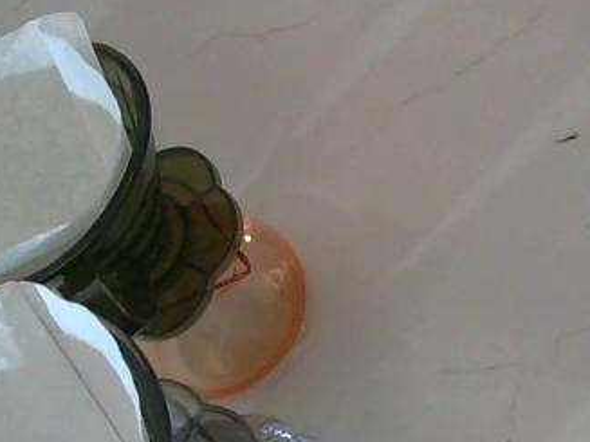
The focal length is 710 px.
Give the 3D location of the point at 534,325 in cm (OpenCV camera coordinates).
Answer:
(11.2, 4.9, 32.7)

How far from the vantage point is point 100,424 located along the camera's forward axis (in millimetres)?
213

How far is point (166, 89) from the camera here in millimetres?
497

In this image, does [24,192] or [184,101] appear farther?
[184,101]

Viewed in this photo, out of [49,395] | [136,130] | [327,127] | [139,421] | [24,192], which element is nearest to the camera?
[139,421]

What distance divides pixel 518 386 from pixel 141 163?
0.196m

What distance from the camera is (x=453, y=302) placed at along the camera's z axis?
1.138 feet

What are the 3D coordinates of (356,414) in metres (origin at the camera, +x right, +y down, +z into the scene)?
(0.030, 0.094, 0.339)

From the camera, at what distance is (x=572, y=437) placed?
29.7cm

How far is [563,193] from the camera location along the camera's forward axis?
1.154 ft

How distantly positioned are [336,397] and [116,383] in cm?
16.8

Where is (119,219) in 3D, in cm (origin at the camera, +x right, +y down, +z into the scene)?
(-5.8, 0.0, 23.7)

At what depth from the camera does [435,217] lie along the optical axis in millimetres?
373

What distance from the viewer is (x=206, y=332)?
1.264ft

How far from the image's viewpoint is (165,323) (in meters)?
0.295

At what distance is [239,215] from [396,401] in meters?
0.118

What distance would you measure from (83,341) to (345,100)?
271mm

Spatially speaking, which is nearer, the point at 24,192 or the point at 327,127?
the point at 24,192

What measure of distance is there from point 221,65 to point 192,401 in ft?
0.920

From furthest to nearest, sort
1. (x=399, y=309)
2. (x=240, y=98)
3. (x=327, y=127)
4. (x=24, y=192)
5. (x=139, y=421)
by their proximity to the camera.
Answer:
(x=240, y=98), (x=327, y=127), (x=399, y=309), (x=24, y=192), (x=139, y=421)

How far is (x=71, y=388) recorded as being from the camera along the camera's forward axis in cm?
21.2

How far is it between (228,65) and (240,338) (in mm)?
199

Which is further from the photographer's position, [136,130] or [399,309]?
[399,309]
